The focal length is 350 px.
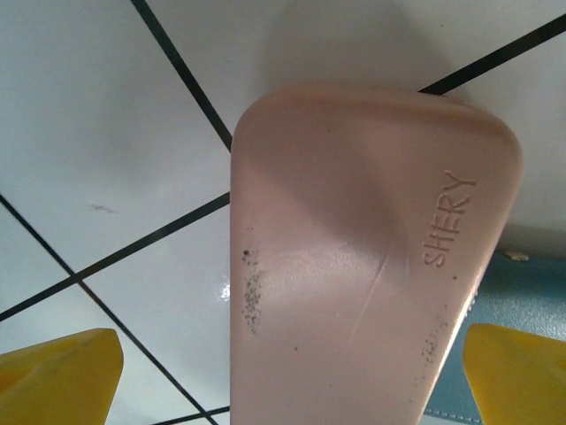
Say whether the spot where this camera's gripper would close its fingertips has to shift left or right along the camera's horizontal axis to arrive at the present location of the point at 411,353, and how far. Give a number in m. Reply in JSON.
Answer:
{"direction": "right", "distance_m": 0.034}

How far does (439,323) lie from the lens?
0.09 metres

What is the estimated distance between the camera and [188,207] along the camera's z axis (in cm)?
12.8

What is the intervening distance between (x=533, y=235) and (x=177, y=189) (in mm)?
121

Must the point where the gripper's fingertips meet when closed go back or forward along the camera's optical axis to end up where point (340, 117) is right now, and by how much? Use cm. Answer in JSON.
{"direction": "back", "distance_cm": 1.9}

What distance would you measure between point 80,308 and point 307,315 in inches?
4.88

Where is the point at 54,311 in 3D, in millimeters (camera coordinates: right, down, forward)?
(-111, 46, 169)

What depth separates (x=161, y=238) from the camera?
0.14 m

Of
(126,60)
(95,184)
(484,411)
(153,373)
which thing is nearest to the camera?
(484,411)

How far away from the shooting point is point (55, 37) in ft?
0.35

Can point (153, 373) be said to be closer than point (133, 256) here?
No

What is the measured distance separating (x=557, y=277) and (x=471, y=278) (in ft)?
0.14

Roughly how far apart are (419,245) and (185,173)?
80 millimetres

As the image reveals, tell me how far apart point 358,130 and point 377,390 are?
0.08 metres

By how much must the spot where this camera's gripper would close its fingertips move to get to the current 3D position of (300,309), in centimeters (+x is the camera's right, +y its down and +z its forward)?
(0.3, -0.9, 0.4)

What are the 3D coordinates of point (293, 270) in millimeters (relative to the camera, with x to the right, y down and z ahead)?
(3, 14, 92)

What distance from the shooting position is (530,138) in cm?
9.9

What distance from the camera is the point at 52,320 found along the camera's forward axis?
0.17m

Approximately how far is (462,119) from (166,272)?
120 mm

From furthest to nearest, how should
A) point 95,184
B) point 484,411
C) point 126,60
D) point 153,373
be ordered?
point 153,373
point 95,184
point 126,60
point 484,411

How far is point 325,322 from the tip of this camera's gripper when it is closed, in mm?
12

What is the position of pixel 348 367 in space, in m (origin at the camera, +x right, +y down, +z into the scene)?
(0.019, 0.045, 0.104)

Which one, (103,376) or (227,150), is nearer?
(103,376)

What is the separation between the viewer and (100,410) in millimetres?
84

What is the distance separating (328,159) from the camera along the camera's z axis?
78 mm

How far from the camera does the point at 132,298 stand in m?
0.16

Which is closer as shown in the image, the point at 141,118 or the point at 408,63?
the point at 408,63
